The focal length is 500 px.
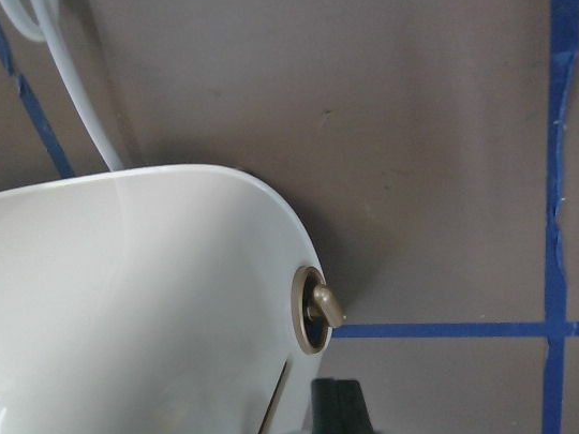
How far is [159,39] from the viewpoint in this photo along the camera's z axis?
0.224 metres

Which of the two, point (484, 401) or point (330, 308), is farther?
point (484, 401)

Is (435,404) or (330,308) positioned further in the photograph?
(435,404)

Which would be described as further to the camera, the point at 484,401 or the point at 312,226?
the point at 484,401

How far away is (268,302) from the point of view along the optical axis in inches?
7.51

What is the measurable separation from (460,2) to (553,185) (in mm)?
87

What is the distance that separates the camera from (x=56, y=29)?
22.3cm

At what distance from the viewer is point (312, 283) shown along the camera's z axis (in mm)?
216

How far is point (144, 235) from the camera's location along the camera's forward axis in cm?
18.3

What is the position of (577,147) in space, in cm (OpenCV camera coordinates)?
(11.7, -2.8, 20.2)

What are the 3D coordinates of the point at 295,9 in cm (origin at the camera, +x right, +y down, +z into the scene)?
(0.2, -8.4, 20.3)

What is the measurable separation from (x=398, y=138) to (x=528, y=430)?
20.0cm

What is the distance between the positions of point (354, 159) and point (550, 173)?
3.29 inches

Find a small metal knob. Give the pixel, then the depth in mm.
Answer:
(316, 309), 211 mm

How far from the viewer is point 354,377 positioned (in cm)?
30.4

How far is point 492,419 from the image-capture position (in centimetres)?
29.2

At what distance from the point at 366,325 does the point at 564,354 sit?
104mm

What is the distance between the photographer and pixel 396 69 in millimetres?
204
